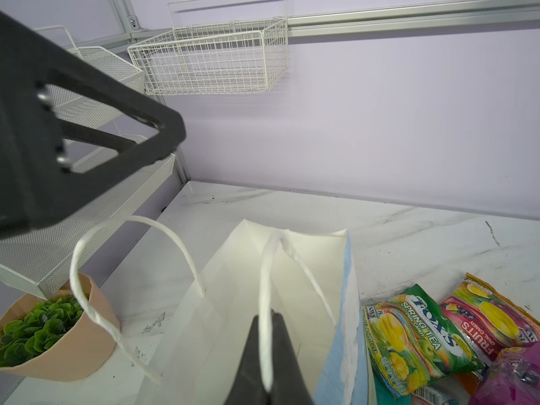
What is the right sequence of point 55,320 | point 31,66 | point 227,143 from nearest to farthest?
point 31,66, point 55,320, point 227,143

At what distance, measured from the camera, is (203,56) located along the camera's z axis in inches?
20.73

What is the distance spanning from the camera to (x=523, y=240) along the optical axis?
1.649 feet

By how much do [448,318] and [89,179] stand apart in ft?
1.64

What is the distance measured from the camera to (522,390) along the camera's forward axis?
0.27 m

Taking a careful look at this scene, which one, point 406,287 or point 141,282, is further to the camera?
point 141,282

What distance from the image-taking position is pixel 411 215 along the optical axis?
57.9 centimetres

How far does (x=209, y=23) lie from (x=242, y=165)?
0.35 metres

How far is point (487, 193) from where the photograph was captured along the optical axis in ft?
1.83

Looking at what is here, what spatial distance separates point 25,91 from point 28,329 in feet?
1.35

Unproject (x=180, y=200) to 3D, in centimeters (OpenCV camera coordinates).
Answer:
(-28.2, -0.7, 70.7)

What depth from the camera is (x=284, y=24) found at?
1.425ft

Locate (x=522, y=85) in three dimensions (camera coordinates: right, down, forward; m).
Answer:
(0.466, -0.200, 0.421)

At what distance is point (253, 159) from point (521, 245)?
0.65 metres

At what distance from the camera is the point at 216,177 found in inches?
30.61

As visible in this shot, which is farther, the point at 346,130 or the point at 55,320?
the point at 346,130

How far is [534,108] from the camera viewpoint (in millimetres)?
436

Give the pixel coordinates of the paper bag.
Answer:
[226,297]
